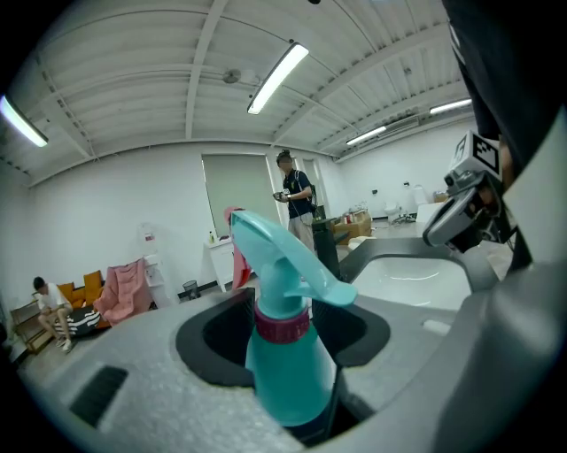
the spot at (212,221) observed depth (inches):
90.4
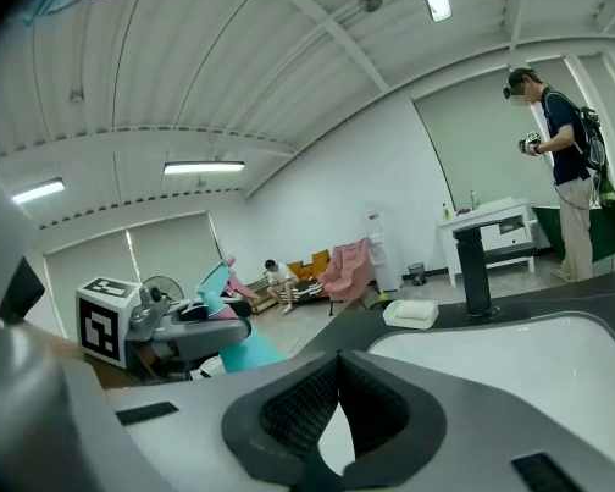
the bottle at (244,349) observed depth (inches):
7.7
